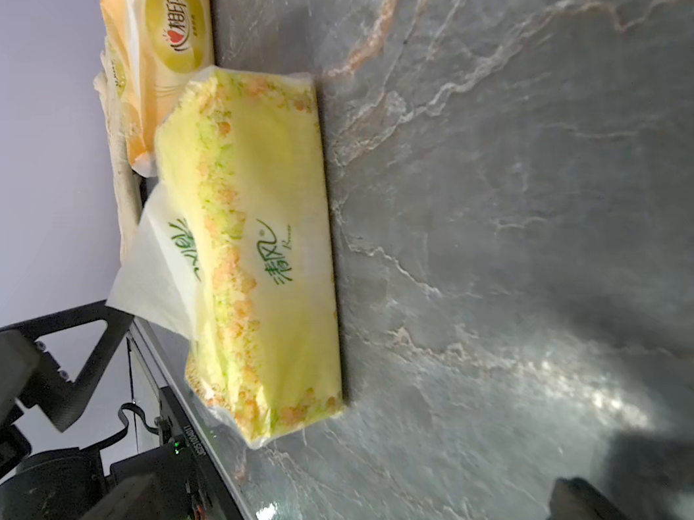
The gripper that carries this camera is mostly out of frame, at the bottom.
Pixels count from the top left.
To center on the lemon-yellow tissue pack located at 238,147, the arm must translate left.
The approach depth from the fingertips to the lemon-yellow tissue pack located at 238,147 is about 3.6 inches.
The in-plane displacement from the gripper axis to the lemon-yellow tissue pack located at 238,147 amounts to 1.6 inches left and 2.0 inches up.
